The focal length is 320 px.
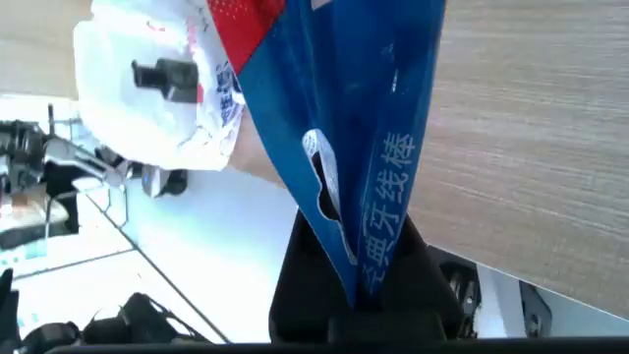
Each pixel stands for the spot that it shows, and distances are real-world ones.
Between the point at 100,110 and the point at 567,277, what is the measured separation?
26.20 inches

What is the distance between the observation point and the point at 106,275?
8.527ft

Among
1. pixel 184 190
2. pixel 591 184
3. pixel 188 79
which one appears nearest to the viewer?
pixel 591 184

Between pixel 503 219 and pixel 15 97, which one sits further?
pixel 15 97

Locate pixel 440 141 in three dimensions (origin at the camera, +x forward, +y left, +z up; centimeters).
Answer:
(30.9, -12.2, 3.4)

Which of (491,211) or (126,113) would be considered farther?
(126,113)

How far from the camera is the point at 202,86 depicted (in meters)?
0.43

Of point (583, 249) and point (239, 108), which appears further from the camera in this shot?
point (239, 108)

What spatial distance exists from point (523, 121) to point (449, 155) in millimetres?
66

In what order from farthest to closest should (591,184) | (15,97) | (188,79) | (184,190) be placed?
(184,190) > (15,97) > (188,79) > (591,184)

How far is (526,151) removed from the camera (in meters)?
0.26

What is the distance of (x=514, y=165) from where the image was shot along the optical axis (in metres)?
0.27

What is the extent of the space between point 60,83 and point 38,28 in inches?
4.86

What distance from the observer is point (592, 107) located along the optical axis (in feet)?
0.77

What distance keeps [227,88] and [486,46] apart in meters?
0.33

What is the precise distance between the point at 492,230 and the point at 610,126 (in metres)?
0.11

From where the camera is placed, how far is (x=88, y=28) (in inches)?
20.89

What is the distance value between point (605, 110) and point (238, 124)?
0.43 meters

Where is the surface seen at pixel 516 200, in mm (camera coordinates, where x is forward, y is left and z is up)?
(271, -172, -20)

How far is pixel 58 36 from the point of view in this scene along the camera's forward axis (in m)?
0.76

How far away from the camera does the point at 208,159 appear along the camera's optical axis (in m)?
0.51

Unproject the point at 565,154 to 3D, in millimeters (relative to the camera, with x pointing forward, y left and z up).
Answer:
(246, -194, 17)

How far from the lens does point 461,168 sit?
0.980 feet
